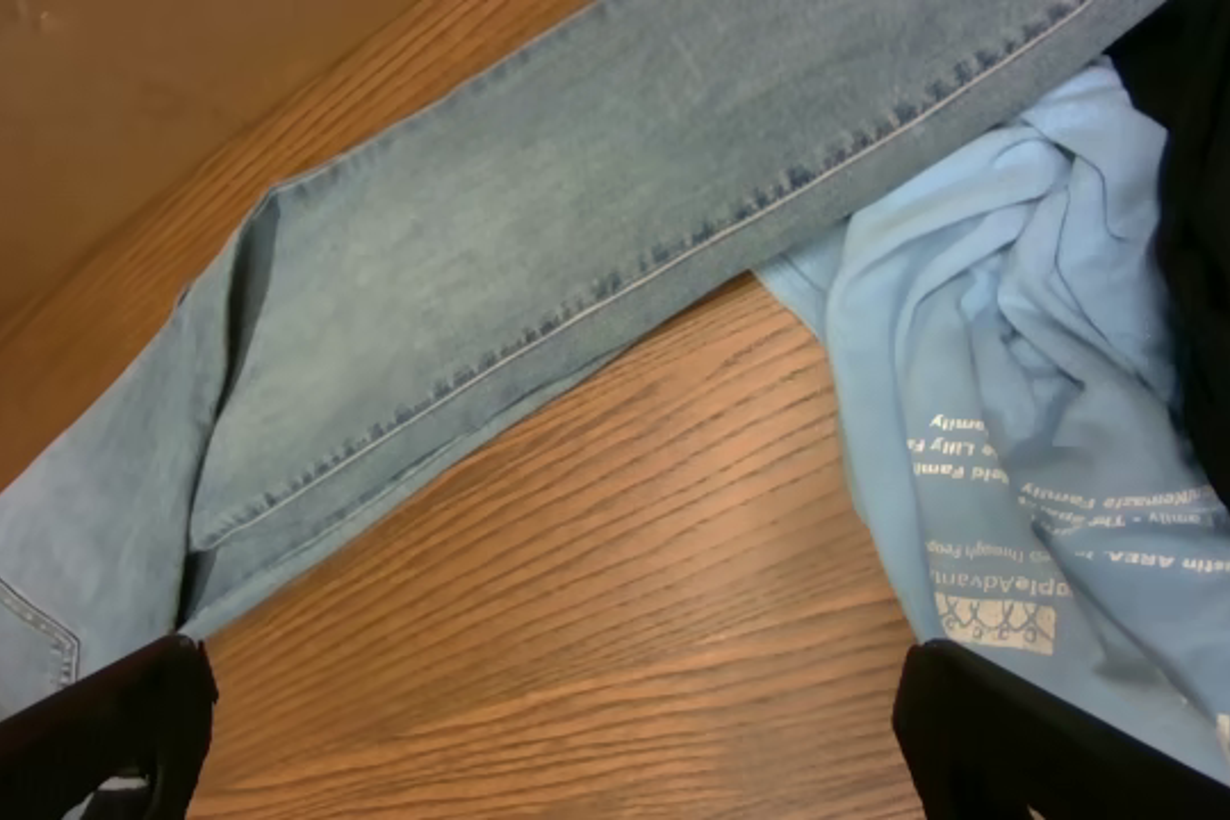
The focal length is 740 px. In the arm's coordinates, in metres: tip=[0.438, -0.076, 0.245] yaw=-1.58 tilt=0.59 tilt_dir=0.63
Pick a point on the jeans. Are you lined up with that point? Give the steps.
Jeans: at (436, 276)
Going straight down, the gripper lands at: (767, 506)
Gap right in the image ≈ -0.175 m
Gap up in the image ≈ 0.116 m
Image right, in the arm's axes = (cos(yaw), sin(yaw)) = (cos(-1.58), sin(-1.58)) = (-0.009, -1.000)
Image up, in the arm's axes = (-sin(yaw), cos(yaw)) = (1.000, -0.009)
Move = gap right * image right + gap up * image up = -0.175 * (-0.009, -1.000) + 0.116 * (1.000, -0.009) = (0.118, 0.174) m
Goal = tip + move = (0.438, -0.076) + (0.118, 0.174) = (0.556, 0.098) m
Length of the move = sqrt(0.118^2 + 0.174^2) = 0.210 m
Lined up (within 0.02 m)? 0.210 >= 0.02, so no
